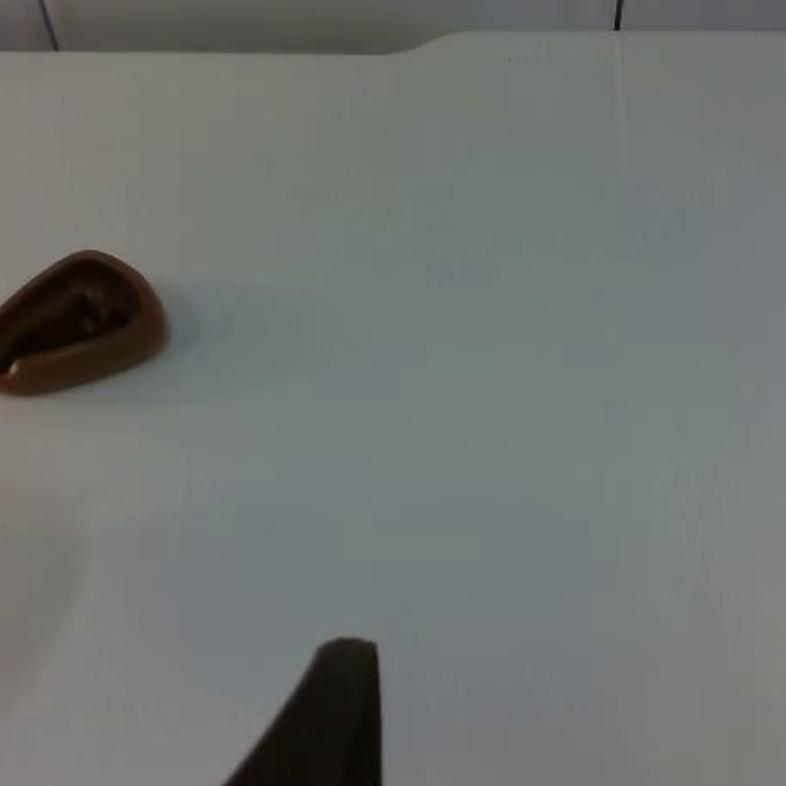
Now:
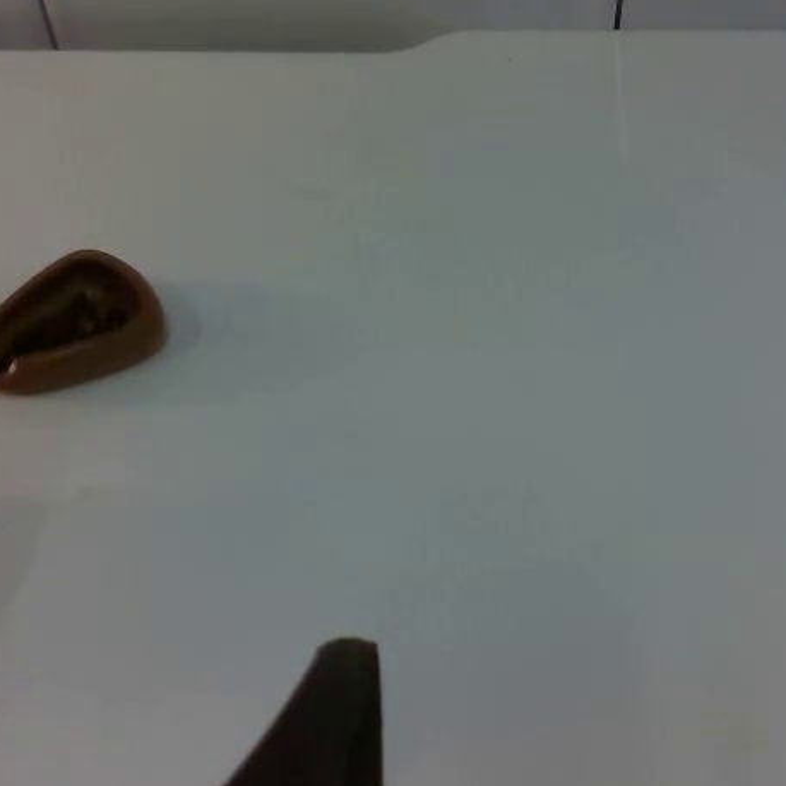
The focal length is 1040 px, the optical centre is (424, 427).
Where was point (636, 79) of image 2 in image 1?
[636, 79]
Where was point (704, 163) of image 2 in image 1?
[704, 163]
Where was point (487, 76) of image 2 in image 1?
[487, 76]
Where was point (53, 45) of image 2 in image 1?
[54, 46]
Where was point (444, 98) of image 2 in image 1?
[444, 98]
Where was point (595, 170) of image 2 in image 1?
[595, 170]
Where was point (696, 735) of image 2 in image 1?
[698, 734]
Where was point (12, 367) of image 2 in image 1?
[14, 368]
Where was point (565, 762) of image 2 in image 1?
[568, 762]
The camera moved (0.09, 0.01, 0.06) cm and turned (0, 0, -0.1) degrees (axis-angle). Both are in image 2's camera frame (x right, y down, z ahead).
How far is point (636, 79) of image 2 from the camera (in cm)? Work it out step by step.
In image 1: (636, 79)
Lens distortion: small
Without the rotation = (636, 79) rotated by (0, 0, 0.1) degrees = (637, 79)
Disparity in x = 637 - 636 = 1 px, too small to triangulate
Estimated depth ≈ 69.2 cm
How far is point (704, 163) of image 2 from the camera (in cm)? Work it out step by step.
In image 1: (704, 163)
Lens distortion: small
Without the rotation = (704, 163) rotated by (0, 0, 0.1) degrees = (704, 163)
Disparity in x = 704 - 704 = 0 px, too small to triangulate
Estimated depth ≈ 63.1 cm
